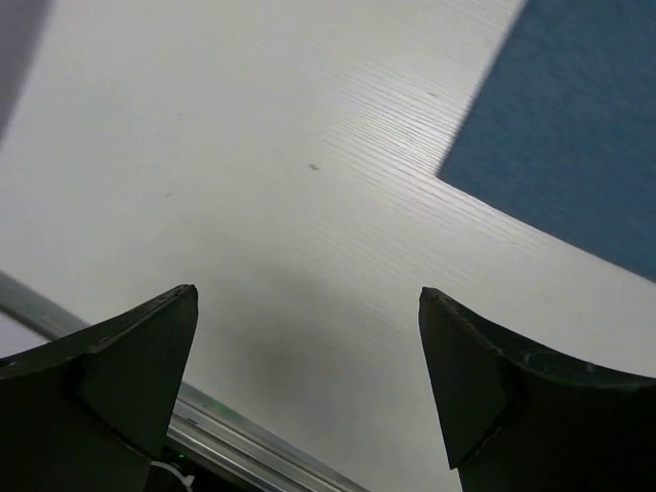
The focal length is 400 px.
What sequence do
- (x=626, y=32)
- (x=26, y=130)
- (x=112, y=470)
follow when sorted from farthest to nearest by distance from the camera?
(x=26, y=130) > (x=626, y=32) > (x=112, y=470)

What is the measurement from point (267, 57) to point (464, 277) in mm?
224

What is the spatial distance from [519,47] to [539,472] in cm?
29.6

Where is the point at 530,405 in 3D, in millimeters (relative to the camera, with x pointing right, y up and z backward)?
(36, -27, -69)

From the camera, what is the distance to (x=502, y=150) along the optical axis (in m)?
0.288

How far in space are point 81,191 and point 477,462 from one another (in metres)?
0.353

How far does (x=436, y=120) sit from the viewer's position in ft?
0.963

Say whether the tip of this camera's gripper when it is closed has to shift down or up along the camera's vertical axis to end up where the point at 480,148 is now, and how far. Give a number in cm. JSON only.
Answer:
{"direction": "up", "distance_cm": 9.0}

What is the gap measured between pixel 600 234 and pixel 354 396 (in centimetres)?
21.7

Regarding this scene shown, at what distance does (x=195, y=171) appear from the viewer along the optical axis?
12.62 inches

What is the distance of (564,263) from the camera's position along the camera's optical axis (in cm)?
29.0

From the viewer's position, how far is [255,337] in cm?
32.5

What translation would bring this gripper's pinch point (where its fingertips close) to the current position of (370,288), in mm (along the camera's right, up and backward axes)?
(44, -13, -160)

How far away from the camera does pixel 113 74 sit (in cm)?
32.3

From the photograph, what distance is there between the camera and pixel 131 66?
0.321m

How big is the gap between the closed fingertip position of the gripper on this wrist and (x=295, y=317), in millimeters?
174

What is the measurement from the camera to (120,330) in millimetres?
99

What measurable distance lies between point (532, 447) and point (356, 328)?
0.809 ft

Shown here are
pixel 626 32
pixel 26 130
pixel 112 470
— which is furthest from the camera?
pixel 26 130

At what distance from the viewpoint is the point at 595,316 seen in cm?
29.0

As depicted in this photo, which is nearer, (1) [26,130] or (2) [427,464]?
(2) [427,464]

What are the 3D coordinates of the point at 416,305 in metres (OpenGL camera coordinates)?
(0.073, -0.043, -0.306)

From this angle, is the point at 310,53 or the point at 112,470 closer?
the point at 112,470

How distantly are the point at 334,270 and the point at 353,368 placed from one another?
0.079 metres

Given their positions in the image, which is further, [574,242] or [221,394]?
[221,394]

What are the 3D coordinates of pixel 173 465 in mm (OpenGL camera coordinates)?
(-121, -178, -328)

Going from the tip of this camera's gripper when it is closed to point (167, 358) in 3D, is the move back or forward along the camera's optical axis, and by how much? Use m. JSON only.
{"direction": "back", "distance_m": 0.027}
